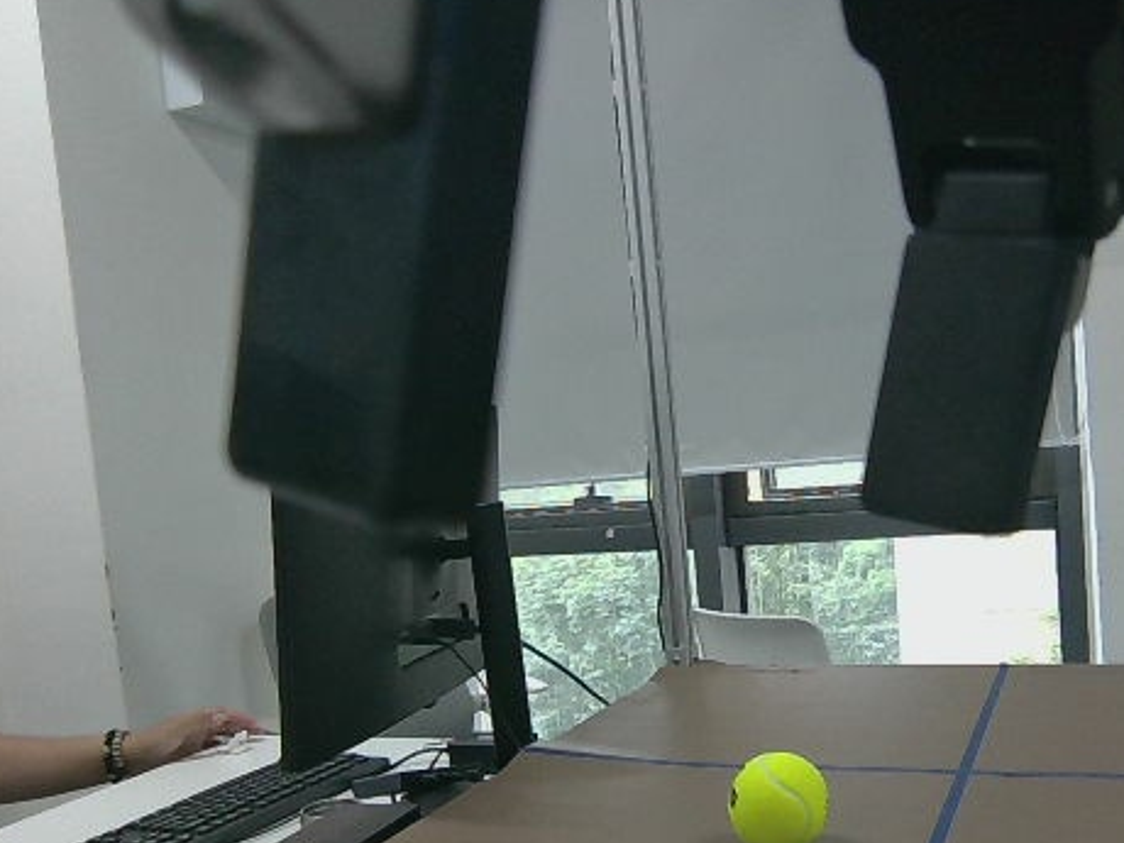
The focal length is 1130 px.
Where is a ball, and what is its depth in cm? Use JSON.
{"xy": [775, 792], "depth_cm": 73.9}
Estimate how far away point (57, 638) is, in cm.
211.2
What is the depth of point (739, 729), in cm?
107.8
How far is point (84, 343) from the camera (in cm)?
205.3
